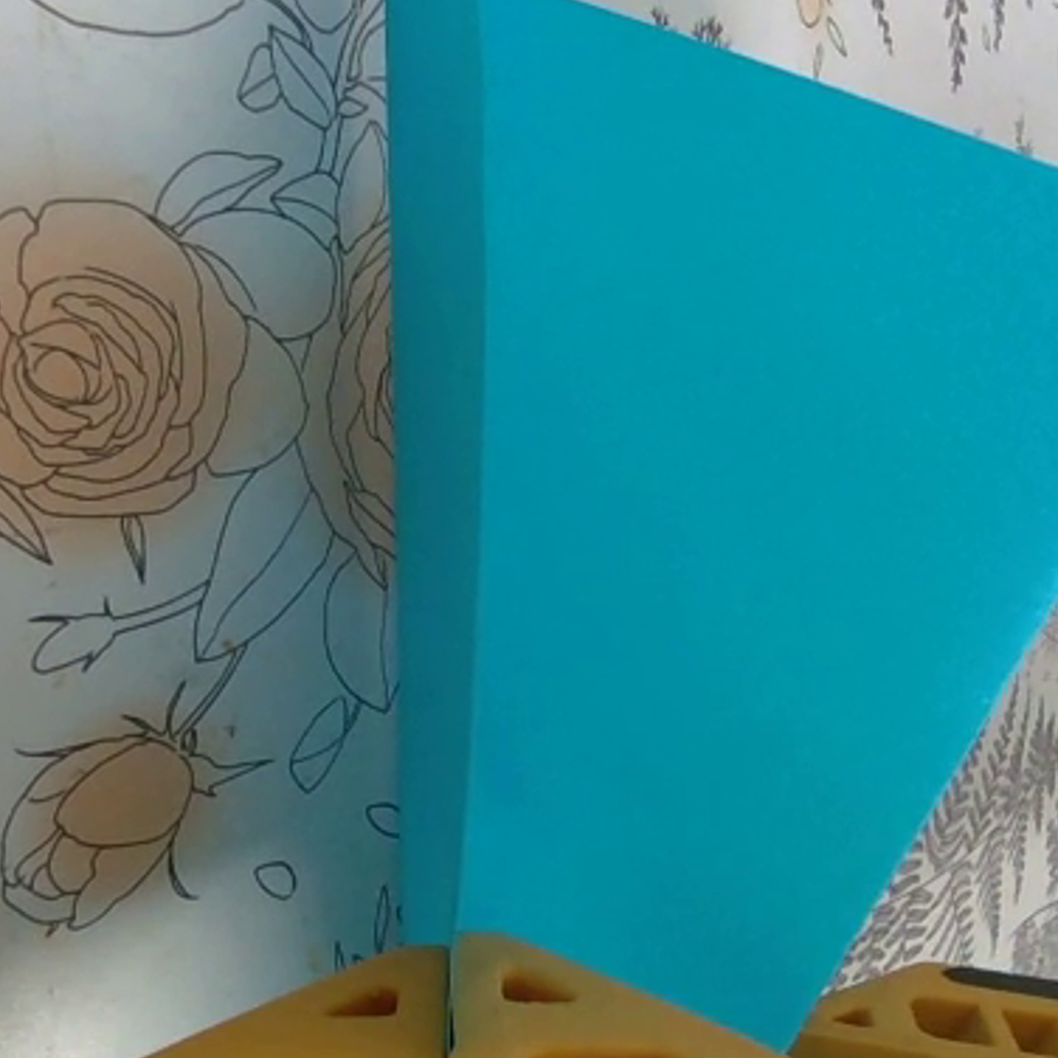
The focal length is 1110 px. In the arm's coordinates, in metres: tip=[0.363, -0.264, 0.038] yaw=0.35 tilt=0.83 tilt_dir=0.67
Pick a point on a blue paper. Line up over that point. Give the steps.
Blue paper: pixel (786, 378)
Spot straight below the gripper: (257, 893)
Gap right in the picture: about 0.027 m
Gap up in the picture: about 0.050 m
Picture right, in the arm's axes = (cos(yaw), sin(yaw)) = (cos(0.35), sin(0.35)) = (0.939, 0.343)
Picture up, in the arm's axes = (-sin(yaw), cos(yaw)) = (-0.343, 0.939)
Move = gap right * picture right + gap up * picture up = 0.027 * (0.939, 0.343) + 0.050 * (-0.343, 0.939) = (0.008, 0.056) m
Target = tip + move = (0.363, -0.264) + (0.008, 0.056) = (0.371, -0.208) m
Length of the move = sqrt(0.008^2 + 0.056^2) = 0.057 m
Lined up before moving (within 0.02 m)? 0.057 >= 0.02, so no
